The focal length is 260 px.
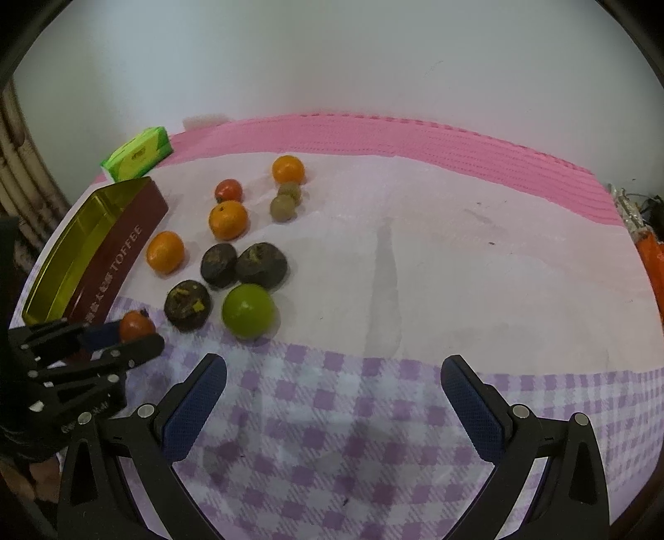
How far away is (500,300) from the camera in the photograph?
0.178 m

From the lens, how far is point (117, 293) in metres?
0.199

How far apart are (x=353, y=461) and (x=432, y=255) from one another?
167mm

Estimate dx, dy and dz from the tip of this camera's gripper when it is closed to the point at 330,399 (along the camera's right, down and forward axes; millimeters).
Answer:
(-3, 37, 18)

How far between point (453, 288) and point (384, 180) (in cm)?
14.4

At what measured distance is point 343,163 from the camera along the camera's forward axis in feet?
0.937

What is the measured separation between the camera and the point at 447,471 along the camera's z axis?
0.374 feet

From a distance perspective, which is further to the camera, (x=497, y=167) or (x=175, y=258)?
(x=497, y=167)

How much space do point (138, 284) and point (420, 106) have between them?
18.59 inches

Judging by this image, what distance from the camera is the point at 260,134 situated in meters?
0.354

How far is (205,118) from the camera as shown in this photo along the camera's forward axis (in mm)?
404

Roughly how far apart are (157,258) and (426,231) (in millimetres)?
244

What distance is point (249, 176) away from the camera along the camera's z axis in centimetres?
28.3

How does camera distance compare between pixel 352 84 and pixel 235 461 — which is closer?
pixel 235 461

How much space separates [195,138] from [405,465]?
0.572m

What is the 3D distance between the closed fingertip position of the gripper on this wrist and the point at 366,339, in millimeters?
44

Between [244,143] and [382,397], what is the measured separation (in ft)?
1.274

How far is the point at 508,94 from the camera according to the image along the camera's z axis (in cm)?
26.3

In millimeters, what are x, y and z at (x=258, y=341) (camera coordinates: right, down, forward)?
(-53, 42, 170)

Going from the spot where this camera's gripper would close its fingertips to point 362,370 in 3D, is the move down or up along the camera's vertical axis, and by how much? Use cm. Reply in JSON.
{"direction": "down", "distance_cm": 2.0}

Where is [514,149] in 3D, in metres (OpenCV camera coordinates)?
(0.309, -0.226, 0.312)

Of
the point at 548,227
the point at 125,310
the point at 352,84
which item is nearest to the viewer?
the point at 125,310

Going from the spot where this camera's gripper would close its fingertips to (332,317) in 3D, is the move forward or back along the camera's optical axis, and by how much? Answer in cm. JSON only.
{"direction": "forward", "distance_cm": 4.9}

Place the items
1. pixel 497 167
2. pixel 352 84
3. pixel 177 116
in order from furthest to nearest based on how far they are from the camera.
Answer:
pixel 177 116
pixel 352 84
pixel 497 167

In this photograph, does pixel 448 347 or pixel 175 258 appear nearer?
pixel 448 347

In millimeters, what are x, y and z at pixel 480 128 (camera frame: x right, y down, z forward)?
(257, -269, 334)

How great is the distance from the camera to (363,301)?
0.604 ft
